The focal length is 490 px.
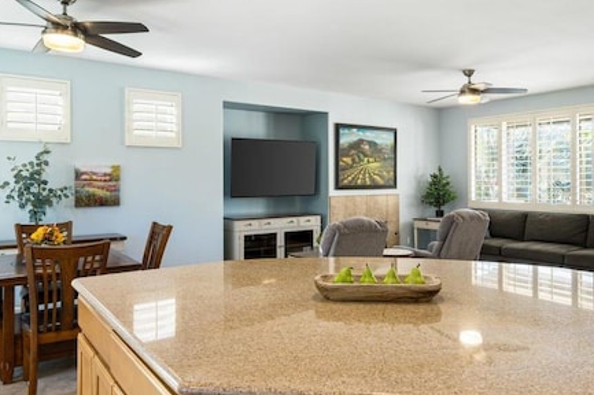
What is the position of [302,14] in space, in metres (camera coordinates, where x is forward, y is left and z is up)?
(3.71, -0.04, 1.41)

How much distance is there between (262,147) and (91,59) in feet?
7.74

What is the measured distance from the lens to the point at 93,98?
5253 millimetres

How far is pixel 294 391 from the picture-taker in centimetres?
105

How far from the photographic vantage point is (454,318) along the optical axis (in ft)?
5.01

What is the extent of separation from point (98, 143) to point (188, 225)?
1359 millimetres

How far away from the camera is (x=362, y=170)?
7459mm

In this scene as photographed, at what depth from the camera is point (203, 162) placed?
598cm

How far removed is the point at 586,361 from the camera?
114cm

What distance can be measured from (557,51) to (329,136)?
3294 mm

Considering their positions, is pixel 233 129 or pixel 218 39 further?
pixel 233 129

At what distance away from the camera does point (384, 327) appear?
57.3 inches

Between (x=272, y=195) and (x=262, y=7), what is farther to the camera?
(x=272, y=195)

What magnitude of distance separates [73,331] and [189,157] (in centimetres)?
291

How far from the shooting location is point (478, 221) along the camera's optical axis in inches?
183

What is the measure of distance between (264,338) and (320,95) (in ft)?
19.4

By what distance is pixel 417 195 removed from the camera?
26.9ft

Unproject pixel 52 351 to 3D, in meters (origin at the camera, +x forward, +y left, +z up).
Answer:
(3.36, 1.58, -1.00)

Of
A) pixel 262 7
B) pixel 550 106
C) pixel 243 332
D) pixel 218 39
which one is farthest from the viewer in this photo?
pixel 550 106

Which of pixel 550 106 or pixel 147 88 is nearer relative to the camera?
pixel 147 88

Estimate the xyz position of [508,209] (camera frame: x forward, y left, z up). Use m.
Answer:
(7.33, -3.24, -0.18)

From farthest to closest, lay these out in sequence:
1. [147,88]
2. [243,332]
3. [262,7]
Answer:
[147,88]
[262,7]
[243,332]

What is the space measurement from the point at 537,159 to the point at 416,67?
111 inches
